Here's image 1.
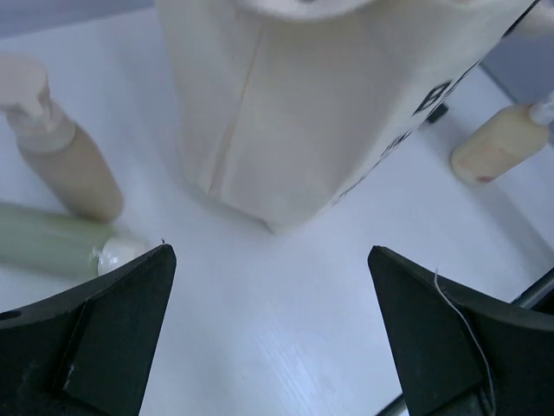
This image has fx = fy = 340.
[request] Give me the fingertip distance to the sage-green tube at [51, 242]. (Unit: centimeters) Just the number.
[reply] 29.1
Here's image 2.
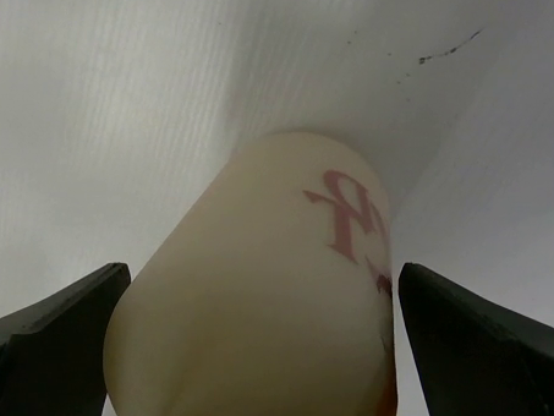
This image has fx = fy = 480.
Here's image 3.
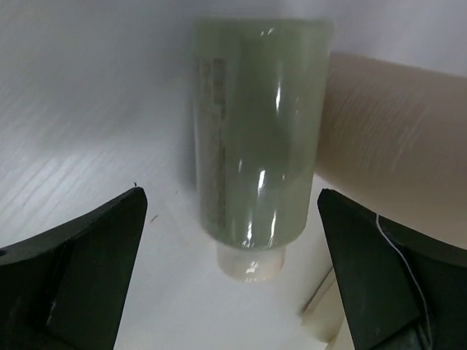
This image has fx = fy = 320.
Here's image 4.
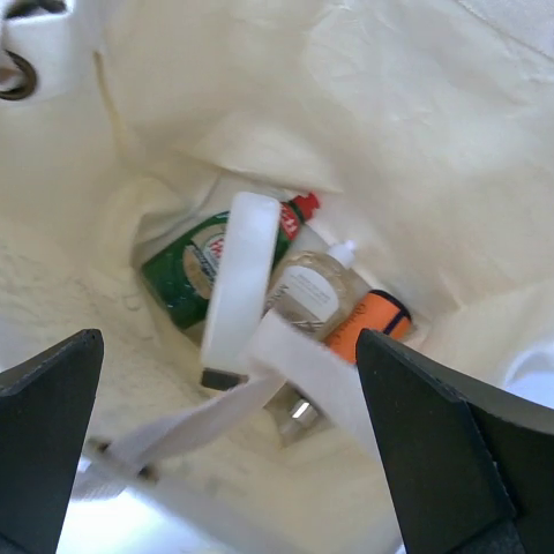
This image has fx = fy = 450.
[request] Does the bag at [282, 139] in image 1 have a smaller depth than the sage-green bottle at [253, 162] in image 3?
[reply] no
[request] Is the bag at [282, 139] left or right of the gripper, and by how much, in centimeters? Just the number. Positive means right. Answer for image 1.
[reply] +0.4
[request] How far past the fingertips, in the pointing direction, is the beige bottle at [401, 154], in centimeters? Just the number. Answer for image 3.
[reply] 1.9
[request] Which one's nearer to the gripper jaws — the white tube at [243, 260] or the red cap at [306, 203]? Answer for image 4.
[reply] white tube
